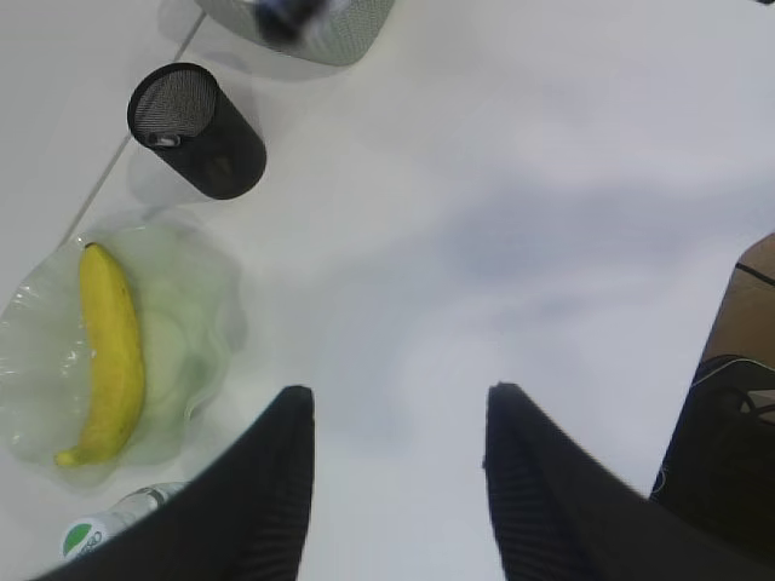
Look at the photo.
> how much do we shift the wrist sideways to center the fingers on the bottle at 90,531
6.5 in left.
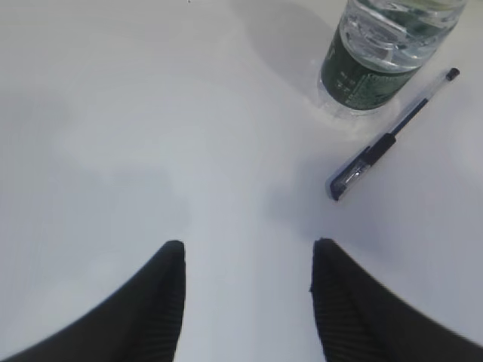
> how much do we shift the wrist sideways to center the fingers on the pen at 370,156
3.8 in right.
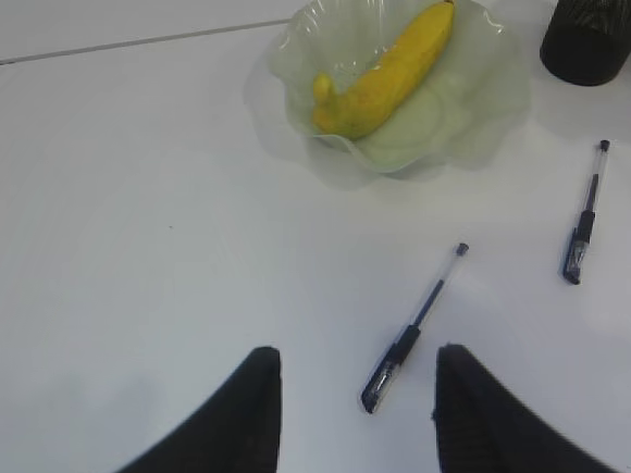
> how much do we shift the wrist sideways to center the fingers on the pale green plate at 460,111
3.8 in right.
